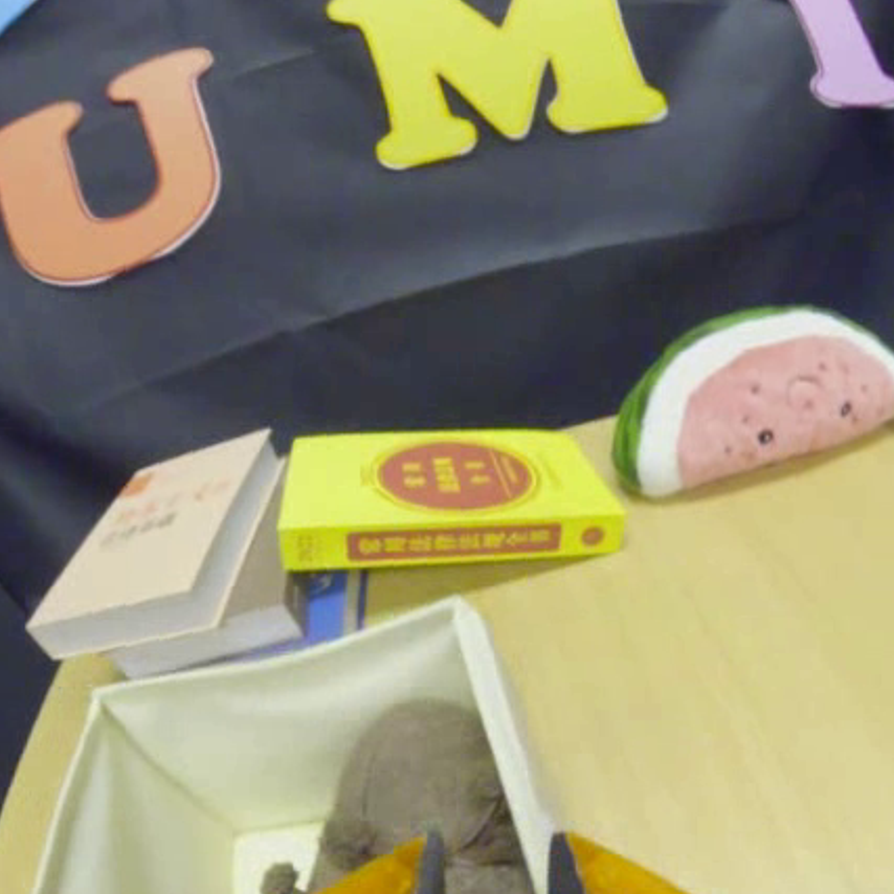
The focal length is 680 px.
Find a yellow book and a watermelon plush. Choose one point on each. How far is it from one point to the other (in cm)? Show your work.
Yellow book: at (405, 497), depth ~ 52.3 cm
Watermelon plush: at (777, 382), depth ~ 54.3 cm
Difference in the image plane ~ 33.8 cm
Depth difference = 54.3 - 52.3 = 2.0 cm
Total distance = sqrt(difference in the image plane**2 + depth difference**2) = sqrt(33.8**2 + 2.0**2) = 33.9 cm
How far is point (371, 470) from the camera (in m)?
0.557
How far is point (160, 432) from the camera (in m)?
0.774
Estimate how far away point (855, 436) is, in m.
0.591
